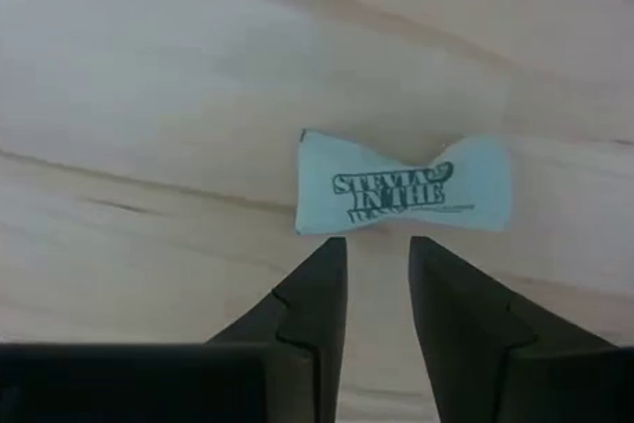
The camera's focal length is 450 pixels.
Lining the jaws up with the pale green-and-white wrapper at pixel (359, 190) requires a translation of 4 millimetres to the left and 6 millimetres up.
